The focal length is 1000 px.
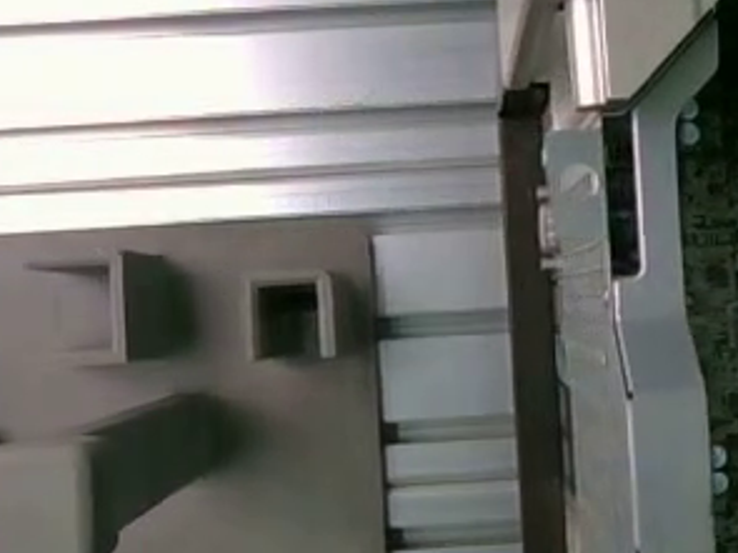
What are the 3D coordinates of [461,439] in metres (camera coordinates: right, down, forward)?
(0.036, 0.061, 0.374)

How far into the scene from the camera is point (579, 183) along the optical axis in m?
0.223

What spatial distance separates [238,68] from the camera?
38.4 cm

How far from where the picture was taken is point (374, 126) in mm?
379

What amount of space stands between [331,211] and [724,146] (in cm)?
14.7

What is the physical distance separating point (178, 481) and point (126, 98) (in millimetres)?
147

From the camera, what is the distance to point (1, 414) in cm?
38.3

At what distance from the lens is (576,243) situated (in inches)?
10.78

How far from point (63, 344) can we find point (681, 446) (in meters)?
0.253

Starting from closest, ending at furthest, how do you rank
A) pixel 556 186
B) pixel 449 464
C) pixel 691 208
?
pixel 556 186 < pixel 691 208 < pixel 449 464

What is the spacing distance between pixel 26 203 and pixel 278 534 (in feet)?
0.515

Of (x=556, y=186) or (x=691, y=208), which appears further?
(x=691, y=208)

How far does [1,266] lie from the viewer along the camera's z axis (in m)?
0.385

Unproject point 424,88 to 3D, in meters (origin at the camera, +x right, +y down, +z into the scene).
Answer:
(0.022, -0.071, 0.377)

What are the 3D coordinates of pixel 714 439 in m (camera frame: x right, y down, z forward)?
(0.124, 0.058, 0.345)

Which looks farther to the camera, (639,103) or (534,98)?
(534,98)

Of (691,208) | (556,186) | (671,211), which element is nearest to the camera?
(671,211)

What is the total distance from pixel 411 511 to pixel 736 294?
0.145m

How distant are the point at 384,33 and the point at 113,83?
10.4 cm

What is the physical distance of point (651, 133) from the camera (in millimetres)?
218

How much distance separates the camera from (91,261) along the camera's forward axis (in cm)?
34.4

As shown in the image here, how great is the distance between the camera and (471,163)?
14.78 inches

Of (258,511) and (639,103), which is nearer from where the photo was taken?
(639,103)
